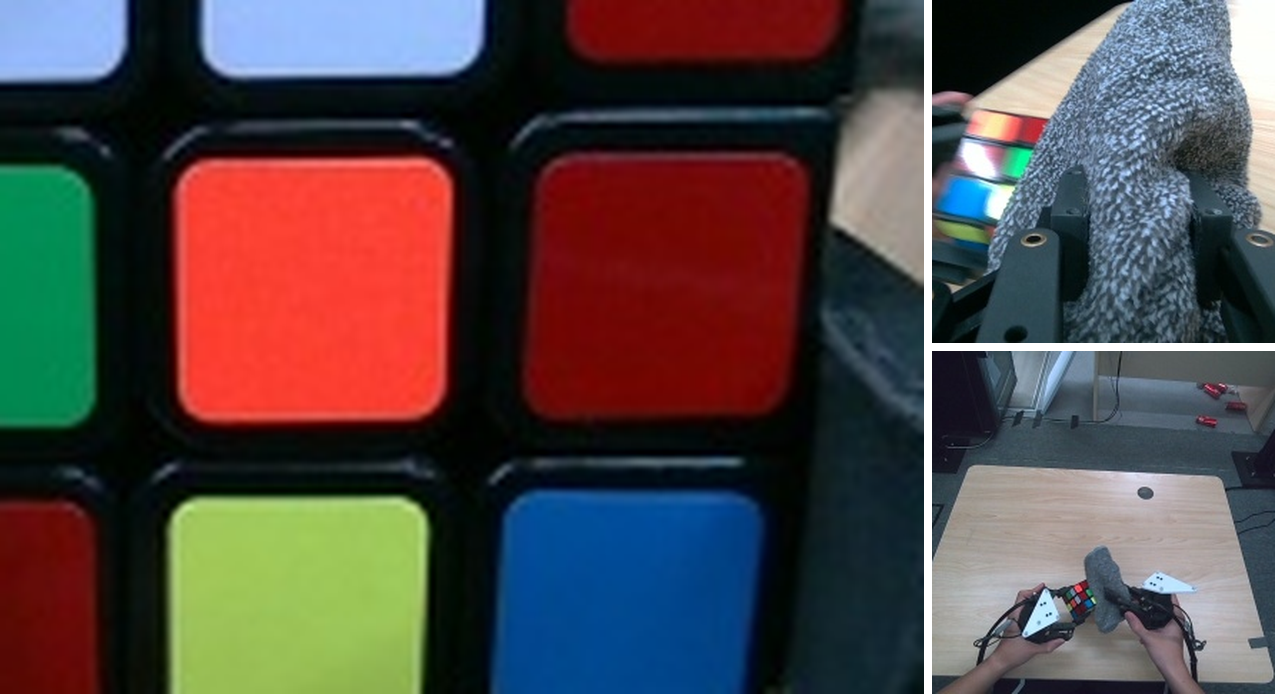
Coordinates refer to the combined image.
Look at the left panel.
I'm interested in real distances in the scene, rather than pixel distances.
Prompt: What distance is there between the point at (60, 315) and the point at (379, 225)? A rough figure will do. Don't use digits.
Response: two centimetres

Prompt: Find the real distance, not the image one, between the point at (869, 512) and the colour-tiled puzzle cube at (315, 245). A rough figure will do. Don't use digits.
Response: three centimetres

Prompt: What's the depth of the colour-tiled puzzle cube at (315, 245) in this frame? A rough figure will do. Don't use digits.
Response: eight centimetres

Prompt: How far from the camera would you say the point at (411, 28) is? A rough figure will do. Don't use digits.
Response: eight centimetres

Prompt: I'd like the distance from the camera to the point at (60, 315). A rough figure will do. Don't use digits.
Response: eight centimetres

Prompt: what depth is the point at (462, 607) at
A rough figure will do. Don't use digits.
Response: nine centimetres

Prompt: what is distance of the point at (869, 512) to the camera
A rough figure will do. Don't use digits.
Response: eight centimetres

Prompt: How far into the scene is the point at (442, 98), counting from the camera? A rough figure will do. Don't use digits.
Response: eight centimetres

